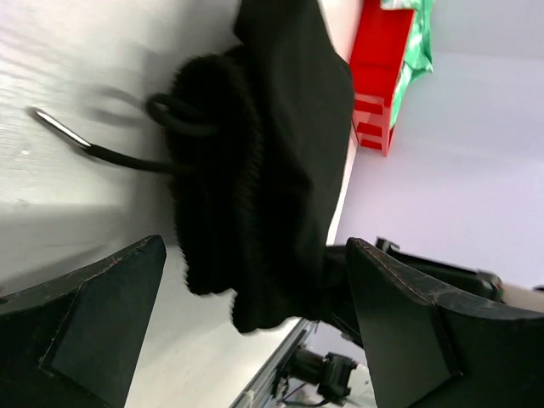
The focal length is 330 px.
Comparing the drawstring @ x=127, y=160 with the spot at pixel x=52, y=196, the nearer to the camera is the spot at pixel x=52, y=196.
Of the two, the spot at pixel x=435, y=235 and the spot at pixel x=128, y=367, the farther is the spot at pixel x=435, y=235.
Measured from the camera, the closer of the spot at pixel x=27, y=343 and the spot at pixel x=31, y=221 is the spot at pixel x=27, y=343.
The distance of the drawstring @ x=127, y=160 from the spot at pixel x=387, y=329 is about 12 cm.
